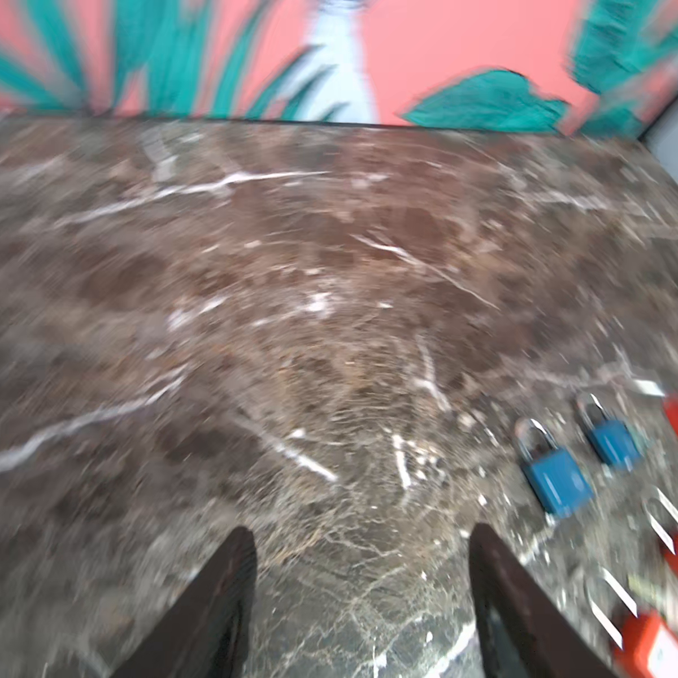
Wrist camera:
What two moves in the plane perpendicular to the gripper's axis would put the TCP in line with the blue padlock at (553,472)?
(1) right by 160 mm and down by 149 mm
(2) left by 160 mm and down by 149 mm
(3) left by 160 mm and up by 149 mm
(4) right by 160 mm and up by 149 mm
(1)
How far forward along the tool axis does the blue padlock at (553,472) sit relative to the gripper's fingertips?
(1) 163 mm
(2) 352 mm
(1)
